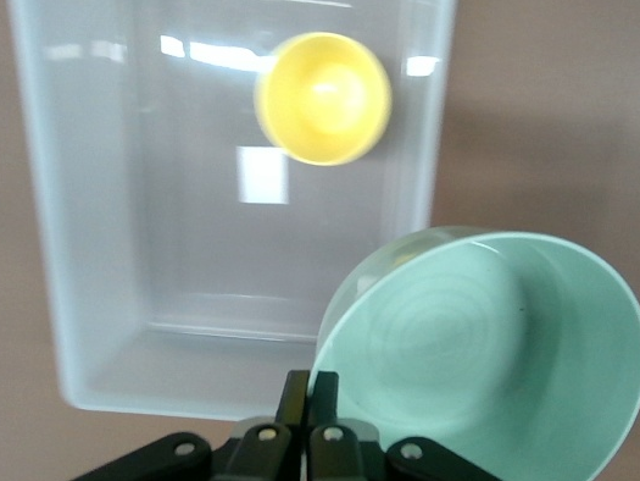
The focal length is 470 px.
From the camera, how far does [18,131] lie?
15.35 inches

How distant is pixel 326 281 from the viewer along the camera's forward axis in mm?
406

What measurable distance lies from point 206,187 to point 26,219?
0.532ft

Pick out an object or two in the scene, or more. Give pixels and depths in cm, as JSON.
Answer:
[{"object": "bowl", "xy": [484, 355], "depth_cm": 18.9}, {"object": "bin", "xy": [83, 245], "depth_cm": 34.6}, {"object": "cup", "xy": [322, 99], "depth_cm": 33.9}]

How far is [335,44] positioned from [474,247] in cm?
16.8

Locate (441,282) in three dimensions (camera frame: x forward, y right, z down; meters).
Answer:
(0.179, 0.047, 0.016)

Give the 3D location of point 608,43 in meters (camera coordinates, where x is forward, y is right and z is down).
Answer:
(0.332, 0.211, -0.144)

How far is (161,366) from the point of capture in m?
0.384

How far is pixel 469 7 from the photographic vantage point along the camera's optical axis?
0.334 metres

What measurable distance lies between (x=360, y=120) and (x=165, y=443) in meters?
0.263

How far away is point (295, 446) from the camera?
12.7 centimetres

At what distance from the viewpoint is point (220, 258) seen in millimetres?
408

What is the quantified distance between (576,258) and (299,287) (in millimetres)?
284

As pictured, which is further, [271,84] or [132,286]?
[132,286]

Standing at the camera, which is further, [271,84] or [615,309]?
[271,84]

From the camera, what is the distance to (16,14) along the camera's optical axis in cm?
27.0

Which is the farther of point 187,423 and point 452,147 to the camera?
point 187,423

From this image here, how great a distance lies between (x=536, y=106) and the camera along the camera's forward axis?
0.350 metres
